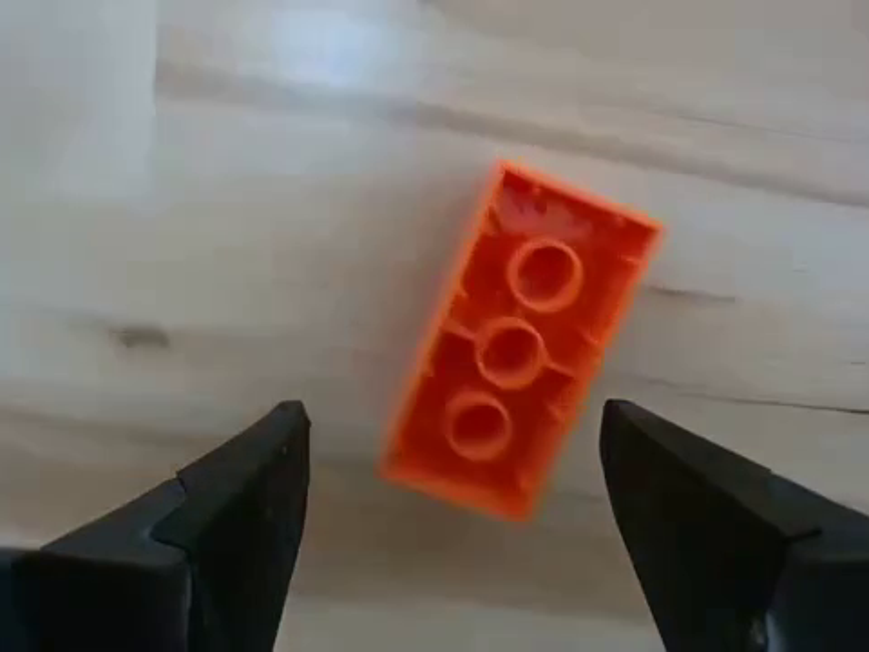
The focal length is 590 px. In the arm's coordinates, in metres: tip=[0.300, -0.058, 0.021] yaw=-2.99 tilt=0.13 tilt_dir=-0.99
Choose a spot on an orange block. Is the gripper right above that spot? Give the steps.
Orange block: at (518, 372)
Going straight down, the gripper lands at: (451, 418)
Offset right in the picture ≈ 0.013 m
Offset up in the picture ≈ 0.010 m
Picture right, in the arm's axes = (cos(yaw), sin(yaw)) = (cos(-2.99), sin(-2.99)) = (-0.989, -0.151)
Picture up, in the arm's axes = (-sin(yaw), cos(yaw)) = (0.151, -0.989)
Move = offset right × picture right + offset up × picture up = 0.013 × (-0.989, -0.151) + 0.010 × (0.151, -0.989) = (-0.011, -0.012) m
Target = tip + move = (0.300, -0.058) + (-0.011, -0.012) = (0.289, -0.070) m
Length of the move = √((-0.011)² + (-0.012)²) = 0.016 m
Lined up (within 0.02 m)? 0.016 < 0.02, so yes
